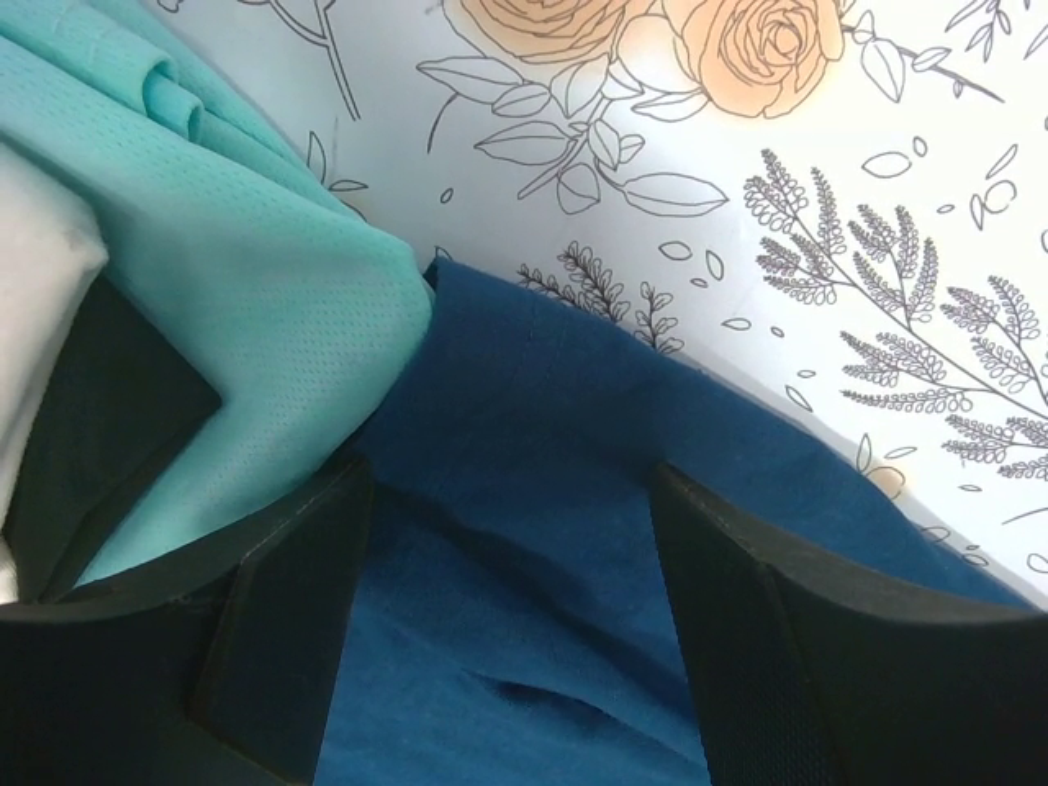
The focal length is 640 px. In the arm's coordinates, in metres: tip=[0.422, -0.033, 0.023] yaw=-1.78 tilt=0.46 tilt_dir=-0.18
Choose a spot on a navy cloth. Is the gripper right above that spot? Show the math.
Navy cloth: pixel (511, 659)
Going straight down, the gripper lands at: (505, 476)
Error right in the image: about 0.002 m
Error up in the image: about -0.049 m
Image right, in the arm's axes = (cos(yaw), sin(yaw)) = (cos(-1.78), sin(-1.78)) = (-0.208, -0.978)
Image up, in the arm's axes = (-sin(yaw), cos(yaw)) = (0.978, -0.208)
Move = error right * image right + error up * image up = 0.002 * (-0.208, -0.978) + (-0.049) * (0.978, -0.208) = (-0.048, 0.008) m
Target = tip + move = (0.422, -0.033) + (-0.048, 0.008) = (0.374, -0.025) m
Distance to move = sqrt((-0.048)^2 + 0.008^2) = 0.049 m
Lined up (within 0.02 m)? 0.049 >= 0.02, so no
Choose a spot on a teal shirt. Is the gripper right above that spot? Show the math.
Teal shirt: pixel (297, 303)
Going straight down, the gripper lands at: (505, 476)
Error right in the image: about -0.037 m
Error up in the image: about 0.046 m
Image right, in the arm's axes = (cos(yaw), sin(yaw)) = (cos(-1.78), sin(-1.78)) = (-0.208, -0.978)
Image up, in the arm's axes = (-sin(yaw), cos(yaw)) = (0.978, -0.208)
Move = error right * image right + error up * image up = -0.037 * (-0.208, -0.978) + 0.046 * (0.978, -0.208) = (0.053, 0.027) m
Target = tip + move = (0.422, -0.033) + (0.053, 0.027) = (0.475, -0.006) m
Distance to move = sqrt(0.053^2 + 0.027^2) = 0.059 m
Lined up (within 0.02 m)? 0.059 >= 0.02, so no
